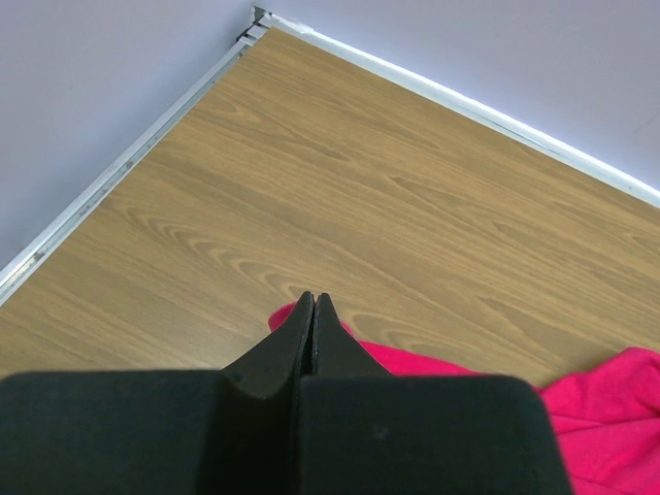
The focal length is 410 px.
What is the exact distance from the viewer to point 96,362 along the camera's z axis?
0.307m

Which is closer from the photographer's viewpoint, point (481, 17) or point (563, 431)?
point (563, 431)

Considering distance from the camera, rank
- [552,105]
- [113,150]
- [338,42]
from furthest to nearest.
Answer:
[338,42] → [552,105] → [113,150]

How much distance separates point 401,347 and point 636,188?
0.392 m

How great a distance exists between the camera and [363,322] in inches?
14.14

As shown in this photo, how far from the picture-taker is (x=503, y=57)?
1.544 ft

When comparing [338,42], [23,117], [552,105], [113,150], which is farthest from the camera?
[338,42]

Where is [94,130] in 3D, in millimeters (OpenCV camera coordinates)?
(-237, -121, 398)

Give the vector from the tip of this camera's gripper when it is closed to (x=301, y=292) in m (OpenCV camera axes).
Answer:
(-0.021, 0.017, 0.213)

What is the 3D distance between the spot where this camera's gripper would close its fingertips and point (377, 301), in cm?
22.9

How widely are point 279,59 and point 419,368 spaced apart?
396 millimetres

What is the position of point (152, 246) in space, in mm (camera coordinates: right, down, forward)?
(-161, -5, 357)

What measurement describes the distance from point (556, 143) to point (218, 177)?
422 millimetres

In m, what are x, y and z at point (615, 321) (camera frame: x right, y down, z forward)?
(0.287, 0.070, 0.406)

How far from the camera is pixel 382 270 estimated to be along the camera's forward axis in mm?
386

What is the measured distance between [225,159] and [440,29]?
0.987 feet

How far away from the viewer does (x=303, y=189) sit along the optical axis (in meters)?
0.413

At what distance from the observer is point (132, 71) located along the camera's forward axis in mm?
410

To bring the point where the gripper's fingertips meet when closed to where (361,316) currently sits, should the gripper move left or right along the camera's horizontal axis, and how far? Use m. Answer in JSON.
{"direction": "right", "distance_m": 0.032}

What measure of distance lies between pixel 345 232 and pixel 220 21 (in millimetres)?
333

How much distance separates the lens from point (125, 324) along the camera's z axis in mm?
324

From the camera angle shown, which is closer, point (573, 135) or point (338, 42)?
point (573, 135)

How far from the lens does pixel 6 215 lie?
0.348 meters

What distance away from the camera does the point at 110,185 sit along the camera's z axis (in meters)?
0.401

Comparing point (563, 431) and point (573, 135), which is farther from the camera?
point (573, 135)

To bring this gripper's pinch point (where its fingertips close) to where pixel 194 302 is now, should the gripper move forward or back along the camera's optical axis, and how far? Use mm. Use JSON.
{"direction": "forward", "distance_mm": 192}

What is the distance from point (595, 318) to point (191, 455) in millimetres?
466
